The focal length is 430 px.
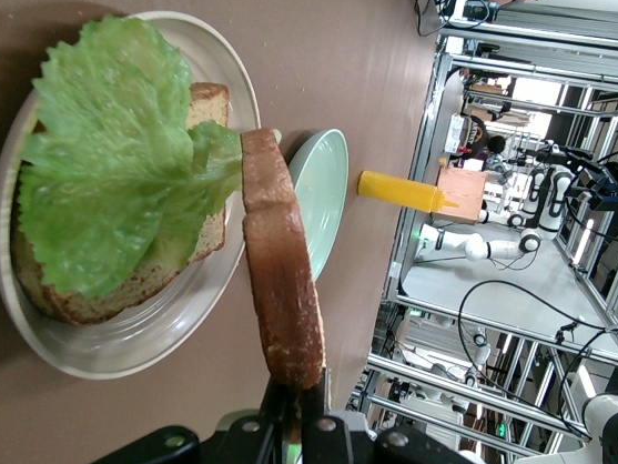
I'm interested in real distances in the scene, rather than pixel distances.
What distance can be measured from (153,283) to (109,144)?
106 millimetres

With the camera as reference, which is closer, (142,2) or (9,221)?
(9,221)

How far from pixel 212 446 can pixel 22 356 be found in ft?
0.494

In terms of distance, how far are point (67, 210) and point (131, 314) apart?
0.109m

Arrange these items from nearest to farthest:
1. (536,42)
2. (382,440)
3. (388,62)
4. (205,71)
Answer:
(382,440) → (205,71) → (388,62) → (536,42)

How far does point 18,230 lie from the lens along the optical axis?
0.172m

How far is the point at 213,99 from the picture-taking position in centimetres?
26.7

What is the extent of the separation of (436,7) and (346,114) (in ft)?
2.268

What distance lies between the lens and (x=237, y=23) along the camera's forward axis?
0.311 meters

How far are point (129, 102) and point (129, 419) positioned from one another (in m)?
0.231

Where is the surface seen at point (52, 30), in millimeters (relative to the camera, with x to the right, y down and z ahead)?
(-109, -86, 186)

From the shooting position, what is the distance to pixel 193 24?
0.226m

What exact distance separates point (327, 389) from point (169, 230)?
0.115 m

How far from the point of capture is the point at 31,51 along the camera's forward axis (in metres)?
0.181

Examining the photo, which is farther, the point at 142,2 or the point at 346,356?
the point at 346,356

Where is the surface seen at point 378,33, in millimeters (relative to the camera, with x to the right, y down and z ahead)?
(111, -313, 672)

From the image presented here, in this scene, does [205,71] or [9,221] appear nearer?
[9,221]

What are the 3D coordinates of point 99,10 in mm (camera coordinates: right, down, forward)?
(-99, -104, 204)

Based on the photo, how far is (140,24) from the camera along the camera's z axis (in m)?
0.184

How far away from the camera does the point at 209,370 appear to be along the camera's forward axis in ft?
1.328

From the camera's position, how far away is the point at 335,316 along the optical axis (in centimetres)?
89.5

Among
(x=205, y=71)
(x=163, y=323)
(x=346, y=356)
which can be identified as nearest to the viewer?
(x=205, y=71)

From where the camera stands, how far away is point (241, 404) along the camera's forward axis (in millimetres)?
503
